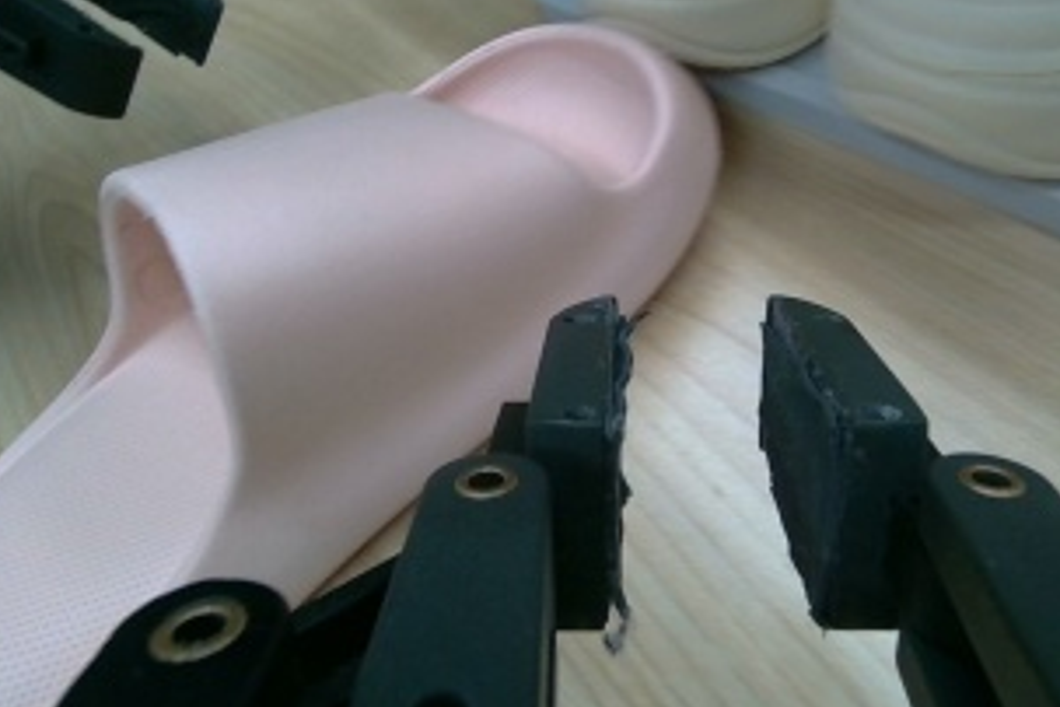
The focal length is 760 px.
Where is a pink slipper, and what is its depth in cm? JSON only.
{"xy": [351, 253], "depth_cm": 14.8}
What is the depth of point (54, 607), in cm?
16.5
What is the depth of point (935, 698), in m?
0.068
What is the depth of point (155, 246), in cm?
18.8
